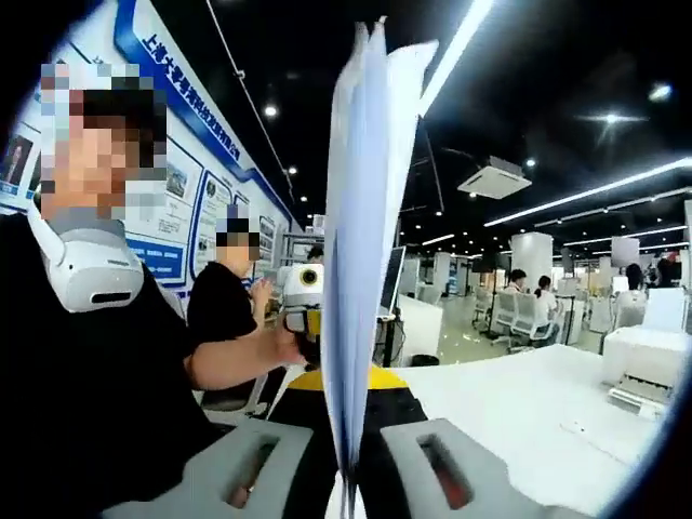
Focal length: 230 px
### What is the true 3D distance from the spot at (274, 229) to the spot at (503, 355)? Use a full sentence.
distance from the spot at (274, 229) to the spot at (503, 355) is roughly 15.5 feet

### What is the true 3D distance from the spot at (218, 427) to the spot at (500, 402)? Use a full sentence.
distance from the spot at (218, 427) to the spot at (500, 402) is roughly 2.1 feet

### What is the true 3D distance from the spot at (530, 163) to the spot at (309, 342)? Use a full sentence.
distance from the spot at (530, 163) to the spot at (309, 342) is roughly 11.6 feet

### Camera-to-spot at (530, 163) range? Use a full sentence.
The distance between the lens and the spot at (530, 163) is 7.1 feet.

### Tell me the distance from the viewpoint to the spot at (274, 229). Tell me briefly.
The depth of the spot at (274, 229) is 14.9 feet.

